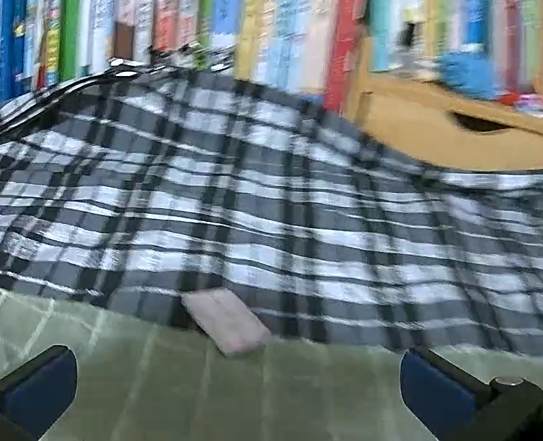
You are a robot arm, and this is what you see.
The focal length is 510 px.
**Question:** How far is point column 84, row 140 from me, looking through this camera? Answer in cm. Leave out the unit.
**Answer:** 43.6

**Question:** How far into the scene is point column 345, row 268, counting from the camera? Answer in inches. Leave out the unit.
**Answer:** 13.4

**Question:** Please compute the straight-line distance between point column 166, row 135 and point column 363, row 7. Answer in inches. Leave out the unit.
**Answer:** 8.3

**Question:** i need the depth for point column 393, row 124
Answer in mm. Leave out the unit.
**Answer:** 464

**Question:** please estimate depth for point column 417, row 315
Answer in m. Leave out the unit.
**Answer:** 0.304

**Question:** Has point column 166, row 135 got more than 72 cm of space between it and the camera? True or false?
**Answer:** false

